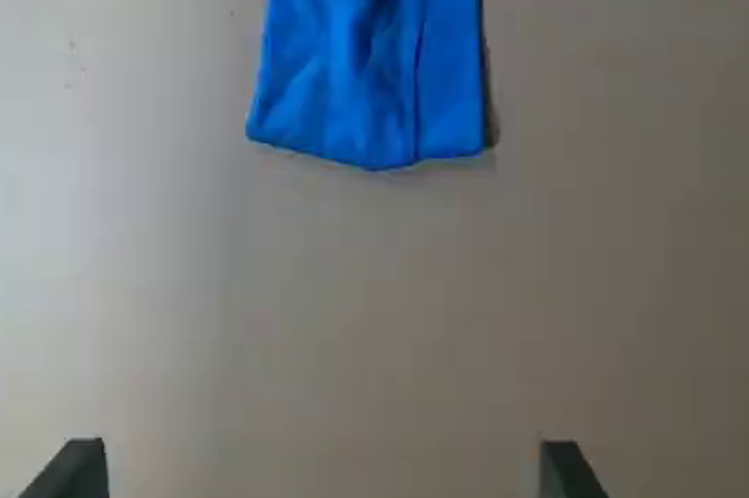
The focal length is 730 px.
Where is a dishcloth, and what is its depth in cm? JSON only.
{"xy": [368, 48], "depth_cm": 49.3}
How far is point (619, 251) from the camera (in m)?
0.539
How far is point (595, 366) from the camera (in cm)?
55.6
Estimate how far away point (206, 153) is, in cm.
52.7
